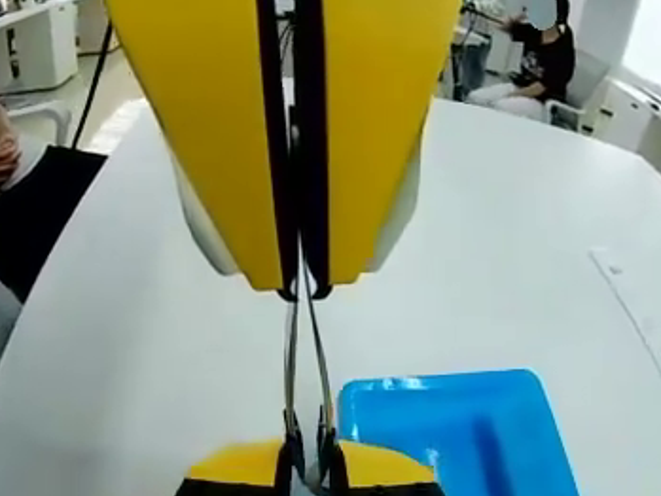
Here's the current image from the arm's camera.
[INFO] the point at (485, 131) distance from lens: 65.9 cm
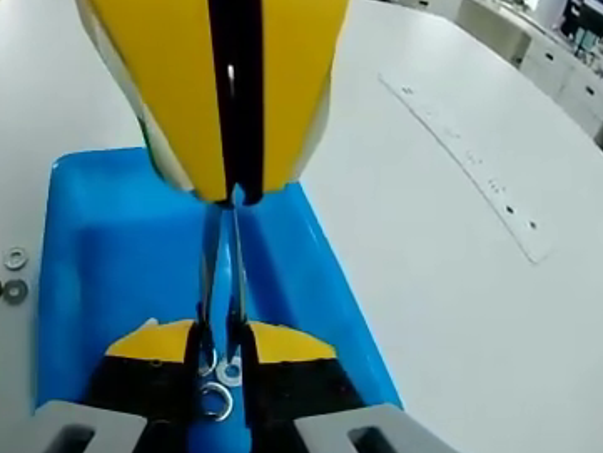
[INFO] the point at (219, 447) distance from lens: 13.4 cm
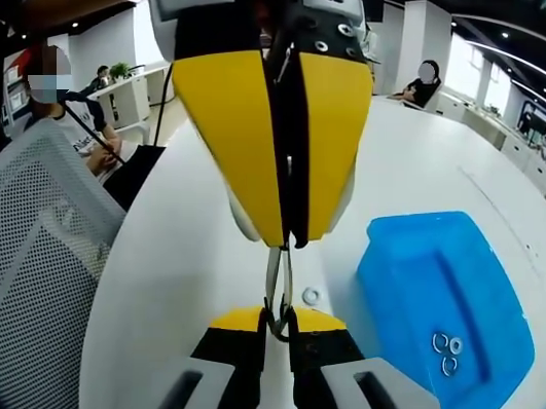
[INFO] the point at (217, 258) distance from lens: 17.7 cm
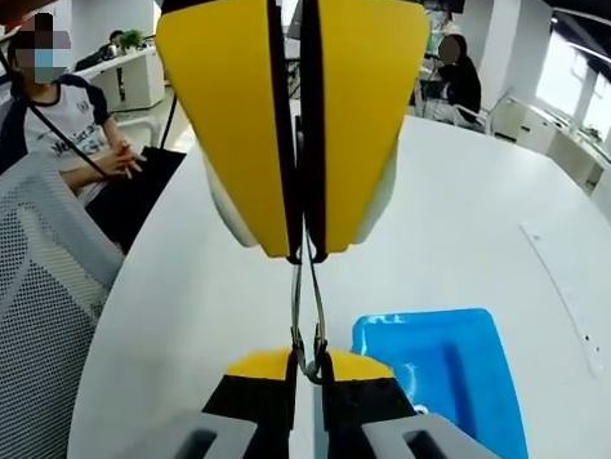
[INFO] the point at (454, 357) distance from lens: 20.2 cm
